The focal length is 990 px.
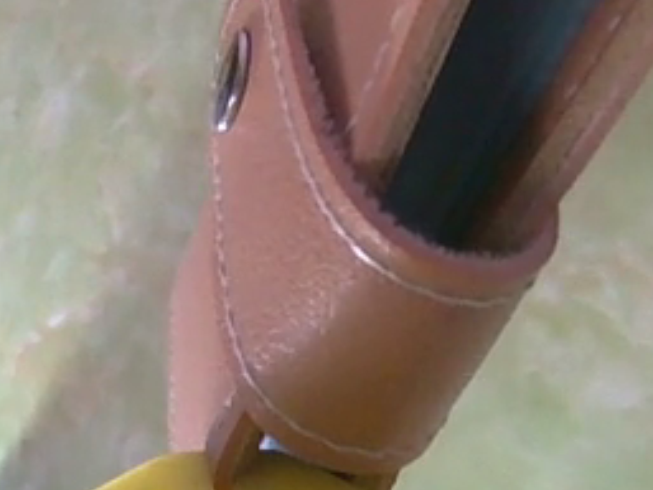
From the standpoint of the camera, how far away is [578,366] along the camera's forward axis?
0.247 metres

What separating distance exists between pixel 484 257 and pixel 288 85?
0.020 m

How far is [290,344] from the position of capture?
0.076m

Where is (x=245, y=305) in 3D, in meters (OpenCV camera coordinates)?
(-0.007, 0.005, 0.081)

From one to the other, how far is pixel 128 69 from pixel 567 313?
221 millimetres

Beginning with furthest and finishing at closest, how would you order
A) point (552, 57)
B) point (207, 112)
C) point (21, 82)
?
point (21, 82), point (207, 112), point (552, 57)

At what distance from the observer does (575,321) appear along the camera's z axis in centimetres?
24.8

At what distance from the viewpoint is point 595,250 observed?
0.805ft

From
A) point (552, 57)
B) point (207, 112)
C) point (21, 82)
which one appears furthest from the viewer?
point (21, 82)

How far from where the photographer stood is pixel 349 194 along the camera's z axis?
0.229ft

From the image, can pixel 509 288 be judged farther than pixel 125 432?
No

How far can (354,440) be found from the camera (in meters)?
0.080

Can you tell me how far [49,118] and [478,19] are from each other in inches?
15.65

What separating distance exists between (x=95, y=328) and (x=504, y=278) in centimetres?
34.7

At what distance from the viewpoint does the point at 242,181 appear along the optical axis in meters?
0.082

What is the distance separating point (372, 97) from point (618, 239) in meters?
0.182

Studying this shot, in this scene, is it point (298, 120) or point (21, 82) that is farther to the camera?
point (21, 82)

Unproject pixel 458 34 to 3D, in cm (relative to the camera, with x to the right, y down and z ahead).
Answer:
(1.0, -1.6, 7.5)

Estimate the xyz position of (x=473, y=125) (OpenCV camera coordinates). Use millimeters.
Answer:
(11, -9, 74)

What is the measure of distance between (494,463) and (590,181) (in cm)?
7.4

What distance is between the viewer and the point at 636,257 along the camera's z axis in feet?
0.780

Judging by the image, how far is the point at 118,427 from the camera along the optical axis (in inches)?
14.97

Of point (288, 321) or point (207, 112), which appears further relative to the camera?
point (207, 112)
